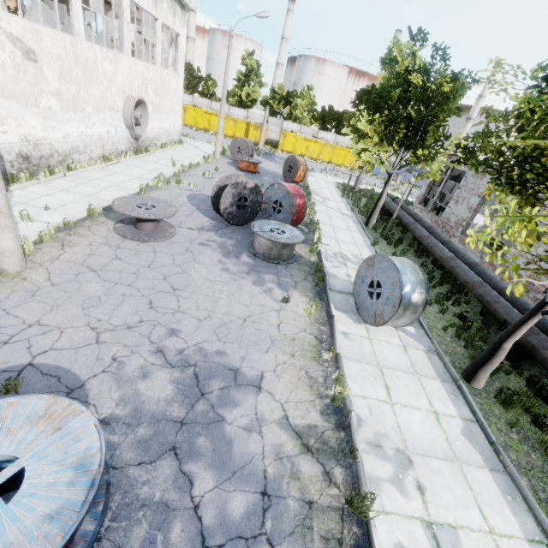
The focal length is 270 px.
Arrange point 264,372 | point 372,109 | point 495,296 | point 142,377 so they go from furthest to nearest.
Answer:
point 372,109, point 495,296, point 264,372, point 142,377

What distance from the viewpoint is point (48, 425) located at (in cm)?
333

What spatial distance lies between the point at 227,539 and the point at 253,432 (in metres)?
1.41

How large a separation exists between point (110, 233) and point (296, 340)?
23.5ft

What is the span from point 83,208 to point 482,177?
1973cm

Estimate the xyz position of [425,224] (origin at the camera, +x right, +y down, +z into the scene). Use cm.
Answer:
(871, -284, 1579)

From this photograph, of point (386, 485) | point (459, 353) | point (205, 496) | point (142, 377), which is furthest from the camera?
point (459, 353)

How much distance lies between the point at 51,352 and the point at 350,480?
573 cm

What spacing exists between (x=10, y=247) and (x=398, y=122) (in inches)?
564

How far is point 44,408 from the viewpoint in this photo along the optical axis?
11.5 ft

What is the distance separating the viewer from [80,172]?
13352 millimetres

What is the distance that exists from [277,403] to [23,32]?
15206 mm

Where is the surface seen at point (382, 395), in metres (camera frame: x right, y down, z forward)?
(2.39, 2.68, 6.05)

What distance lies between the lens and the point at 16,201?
31.4 feet

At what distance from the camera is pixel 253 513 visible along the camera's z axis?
378 cm

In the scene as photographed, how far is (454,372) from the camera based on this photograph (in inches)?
277

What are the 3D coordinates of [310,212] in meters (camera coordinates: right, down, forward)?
(2.11, -3.56, 15.91)

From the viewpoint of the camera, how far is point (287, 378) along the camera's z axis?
5848 millimetres

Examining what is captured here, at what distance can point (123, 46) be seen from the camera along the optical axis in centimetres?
1564

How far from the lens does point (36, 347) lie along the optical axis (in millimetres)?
5121

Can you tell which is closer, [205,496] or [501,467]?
[205,496]

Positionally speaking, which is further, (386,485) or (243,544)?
(386,485)

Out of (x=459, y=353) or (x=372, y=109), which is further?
(x=372, y=109)
